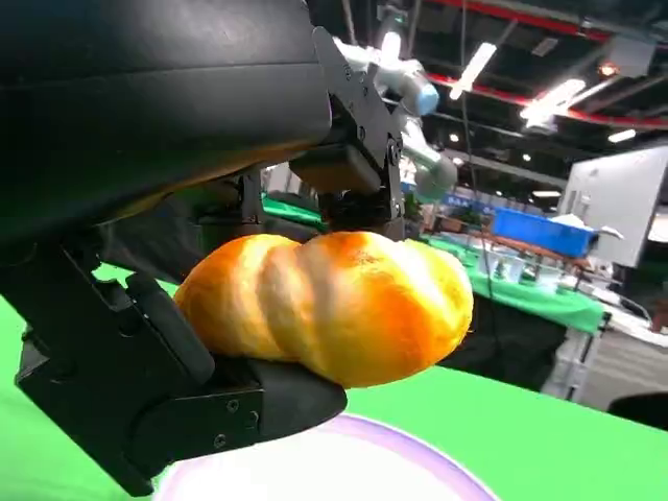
The distance from the camera to the point at [530, 399] is 0.50 metres.
Looking at the point at [448, 425] and the point at [546, 87], the one further back is the point at [546, 87].
The point at [580, 110] appears at a camera distance of 5.27 metres.
Depth-wise, of the point at [613, 435] and the point at [539, 69], the nearer is the point at [613, 435].
As the crow flies, the point at [514, 113] to the point at [530, 399] is 5.99 metres.
The distance between the lens and the point at [514, 113] is 5.66 metres.
